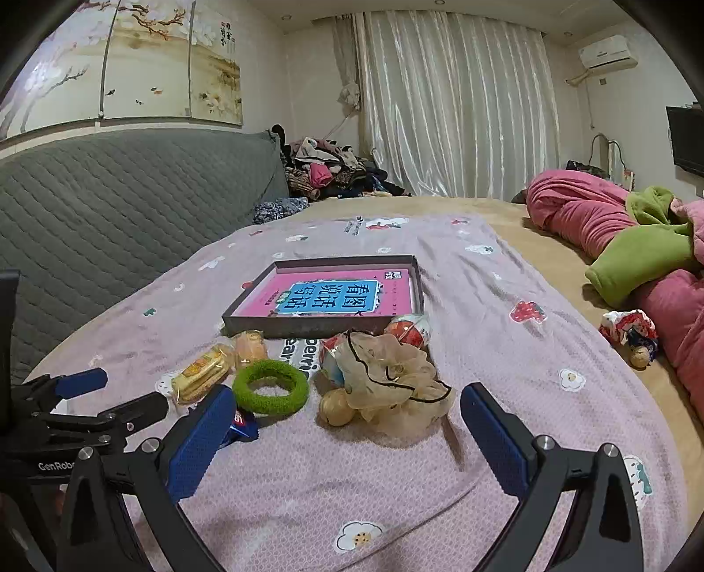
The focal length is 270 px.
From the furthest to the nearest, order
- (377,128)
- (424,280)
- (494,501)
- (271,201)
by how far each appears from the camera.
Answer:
(377,128) > (271,201) > (424,280) > (494,501)

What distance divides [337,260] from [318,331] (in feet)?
0.752

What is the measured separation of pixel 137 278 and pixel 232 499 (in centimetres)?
78.7

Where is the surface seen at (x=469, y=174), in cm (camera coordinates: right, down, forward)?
(116.2, -112.9, 236.5)

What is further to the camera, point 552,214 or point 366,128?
point 366,128

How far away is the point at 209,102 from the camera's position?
3.971ft

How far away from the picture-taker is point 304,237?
0.821m

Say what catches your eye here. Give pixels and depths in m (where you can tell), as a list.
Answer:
- flower mural (123, 61)
- shiny white curtain (458, 105): 2.093 m
- air conditioner (608, 52)

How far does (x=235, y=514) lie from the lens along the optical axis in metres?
0.131

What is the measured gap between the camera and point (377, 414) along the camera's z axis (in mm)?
194

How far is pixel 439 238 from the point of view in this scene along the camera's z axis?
68.1 cm

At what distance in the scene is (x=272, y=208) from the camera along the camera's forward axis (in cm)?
136.6

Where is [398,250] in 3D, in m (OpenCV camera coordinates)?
(0.109, -0.085, 0.626)

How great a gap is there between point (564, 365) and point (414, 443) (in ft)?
0.669

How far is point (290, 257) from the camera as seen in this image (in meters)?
0.659

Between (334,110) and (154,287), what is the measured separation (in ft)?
8.563

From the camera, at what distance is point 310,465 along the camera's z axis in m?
0.177

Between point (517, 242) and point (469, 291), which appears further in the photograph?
point (517, 242)
